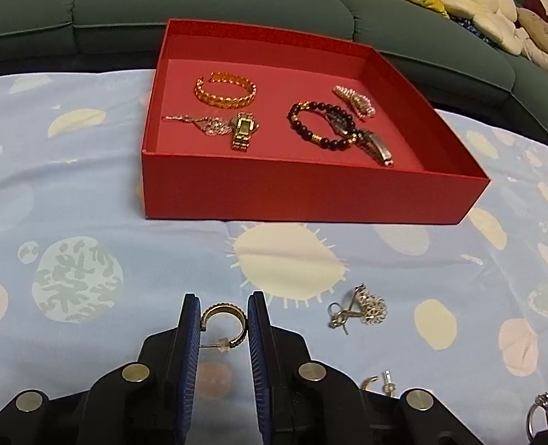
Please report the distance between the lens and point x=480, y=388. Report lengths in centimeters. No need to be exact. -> around 17 cm
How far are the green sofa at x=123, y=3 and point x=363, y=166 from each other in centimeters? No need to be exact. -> around 74 cm
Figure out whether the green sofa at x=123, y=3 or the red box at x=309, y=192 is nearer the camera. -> the red box
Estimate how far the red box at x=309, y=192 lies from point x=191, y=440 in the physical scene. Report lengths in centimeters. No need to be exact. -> around 14 cm
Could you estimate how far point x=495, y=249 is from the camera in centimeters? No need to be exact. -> around 25 cm
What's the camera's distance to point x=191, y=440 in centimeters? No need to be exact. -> around 12 cm
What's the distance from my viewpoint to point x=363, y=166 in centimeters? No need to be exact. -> around 19 cm
